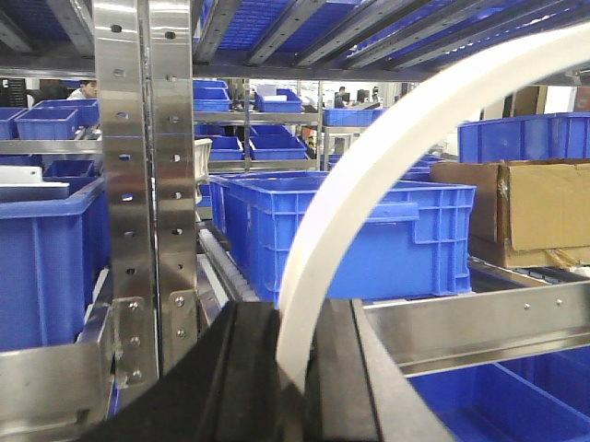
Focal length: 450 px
the PVC pipe near (x=378, y=166) distance from viewpoint	87 mm
Distance (the PVC pipe near (x=378, y=166), the spot at (x=304, y=378))	44 mm
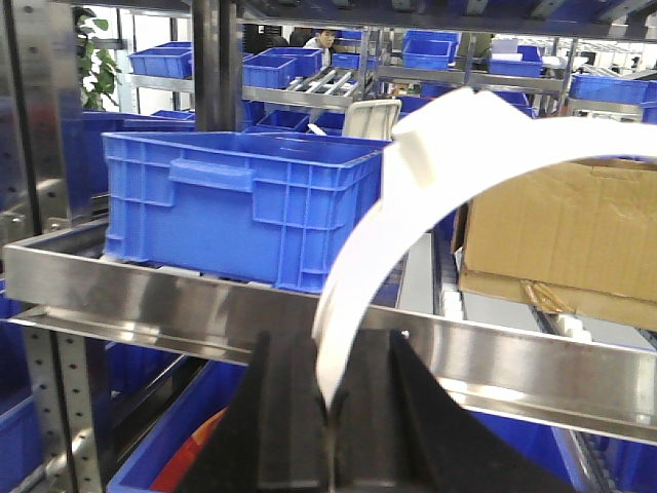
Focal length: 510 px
the spot at (x=457, y=154) distance from viewpoint	99 mm
Distance (the cardboard box near (x=561, y=242), the spot at (x=46, y=243))	673 mm
